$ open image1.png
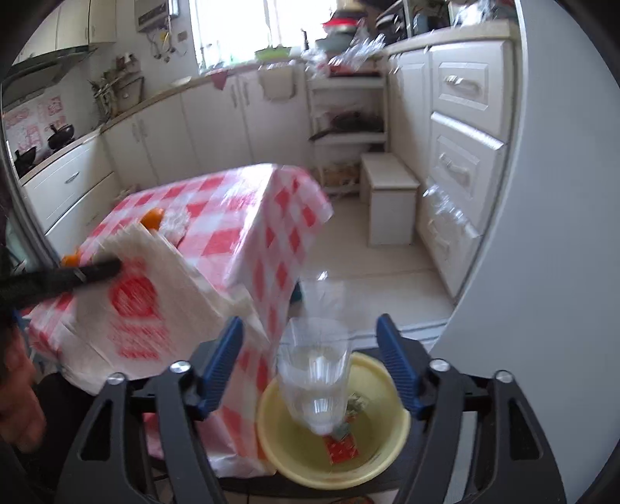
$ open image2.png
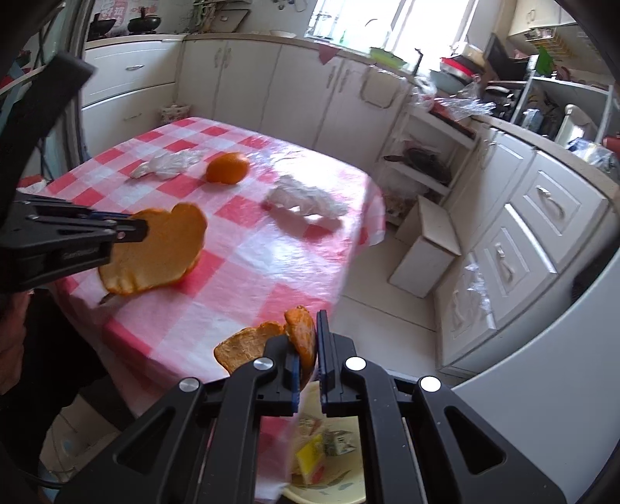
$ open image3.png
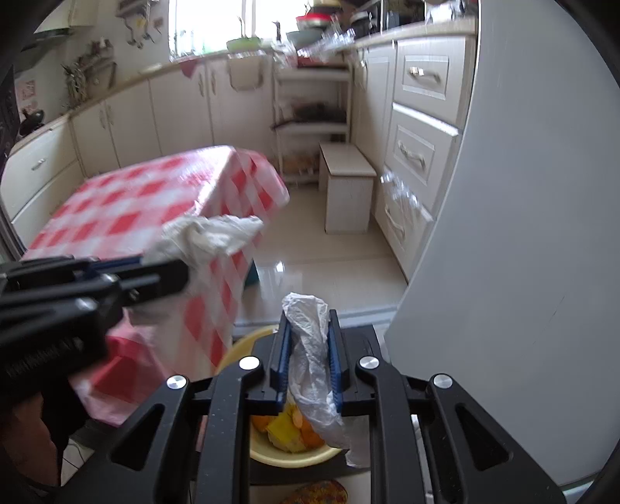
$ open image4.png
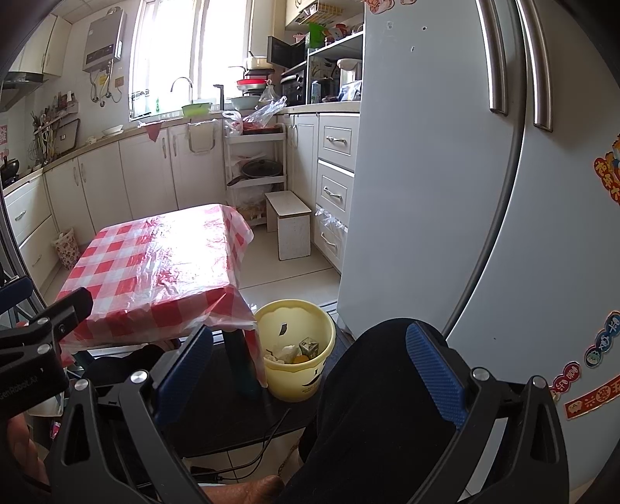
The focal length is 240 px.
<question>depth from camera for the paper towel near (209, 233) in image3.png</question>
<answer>I'd estimate 14.5 cm.</answer>
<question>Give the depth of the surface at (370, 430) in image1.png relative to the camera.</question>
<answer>Close to 37.8 cm.</answer>
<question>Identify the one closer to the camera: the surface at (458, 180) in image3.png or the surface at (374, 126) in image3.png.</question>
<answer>Going with the surface at (458, 180) in image3.png.</answer>
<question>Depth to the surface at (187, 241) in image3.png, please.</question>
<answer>The surface at (187, 241) in image3.png sits about 12.0 cm away.</answer>
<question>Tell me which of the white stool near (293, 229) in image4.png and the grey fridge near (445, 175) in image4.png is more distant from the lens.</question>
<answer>The more distant is the white stool.</answer>
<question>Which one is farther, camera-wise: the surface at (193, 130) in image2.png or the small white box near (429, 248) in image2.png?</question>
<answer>The farther one is the small white box near (429, 248) in image2.png.</answer>
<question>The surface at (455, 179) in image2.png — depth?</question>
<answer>Roughly 95.6 cm.</answer>
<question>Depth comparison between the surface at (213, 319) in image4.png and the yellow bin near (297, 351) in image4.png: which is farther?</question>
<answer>Probably the yellow bin near (297, 351) in image4.png.</answer>
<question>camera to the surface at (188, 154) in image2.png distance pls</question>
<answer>Looks like 33.1 cm.</answer>
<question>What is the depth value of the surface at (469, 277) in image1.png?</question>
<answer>Close to 54.7 cm.</answer>
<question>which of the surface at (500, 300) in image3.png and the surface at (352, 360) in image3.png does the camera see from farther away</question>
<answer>The surface at (500, 300) in image3.png is the more distant one.</answer>
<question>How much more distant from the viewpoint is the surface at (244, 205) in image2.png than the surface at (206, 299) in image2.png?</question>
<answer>Something like 11.1 cm.</answer>
